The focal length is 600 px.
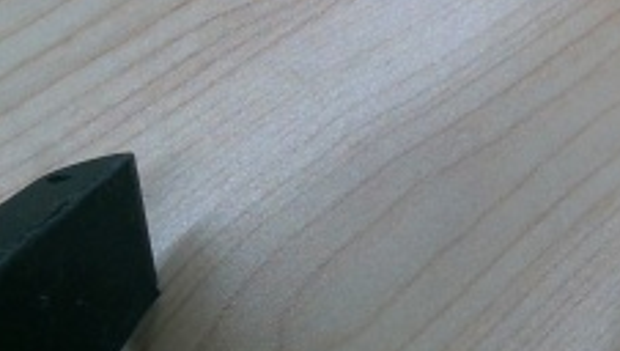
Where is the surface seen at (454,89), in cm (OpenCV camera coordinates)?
(2.7, -1.6, 10.7)

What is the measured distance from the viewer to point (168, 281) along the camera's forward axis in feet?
0.33

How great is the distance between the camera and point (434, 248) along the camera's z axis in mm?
96

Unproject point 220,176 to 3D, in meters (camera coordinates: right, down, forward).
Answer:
(-0.015, 0.000, 0.106)

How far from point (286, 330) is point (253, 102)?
42mm

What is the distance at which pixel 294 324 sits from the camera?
3.69 inches

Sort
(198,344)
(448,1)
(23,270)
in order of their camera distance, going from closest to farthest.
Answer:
(23,270) → (198,344) → (448,1)

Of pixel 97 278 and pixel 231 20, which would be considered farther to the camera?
pixel 231 20

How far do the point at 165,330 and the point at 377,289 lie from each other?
34 millimetres

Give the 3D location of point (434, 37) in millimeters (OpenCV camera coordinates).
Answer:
(24, -26, 112)

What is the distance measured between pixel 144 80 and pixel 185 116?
0.01 metres

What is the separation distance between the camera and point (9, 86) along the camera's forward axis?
11.9cm

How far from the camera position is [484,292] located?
0.09 metres

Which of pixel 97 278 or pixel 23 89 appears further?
pixel 23 89

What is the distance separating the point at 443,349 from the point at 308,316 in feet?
0.07

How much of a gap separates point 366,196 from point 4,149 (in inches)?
2.52

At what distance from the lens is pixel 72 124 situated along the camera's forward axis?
11.4 cm

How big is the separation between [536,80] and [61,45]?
0.293 feet

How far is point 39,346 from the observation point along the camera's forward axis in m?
0.06

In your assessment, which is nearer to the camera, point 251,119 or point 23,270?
point 23,270

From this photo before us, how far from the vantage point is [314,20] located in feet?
0.38

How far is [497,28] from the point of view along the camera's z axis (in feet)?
0.36

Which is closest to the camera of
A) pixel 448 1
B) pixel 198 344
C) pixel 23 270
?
pixel 23 270
